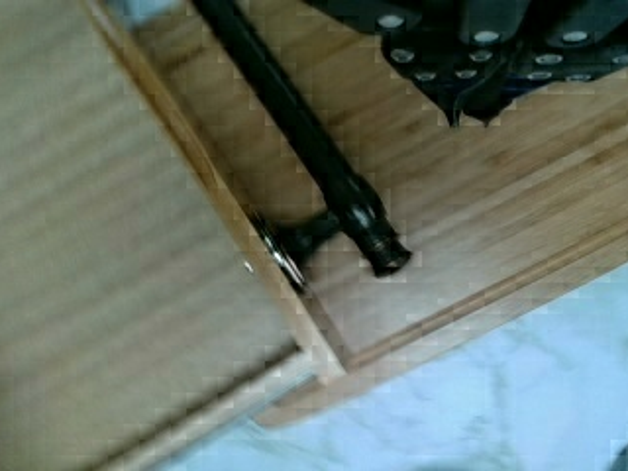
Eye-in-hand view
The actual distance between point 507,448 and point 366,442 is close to 0.089 m.
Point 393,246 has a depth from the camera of 0.328 m.
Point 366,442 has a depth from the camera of 0.389 m.
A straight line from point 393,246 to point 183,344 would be 0.156 m long.
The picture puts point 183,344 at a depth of 0.394 m.
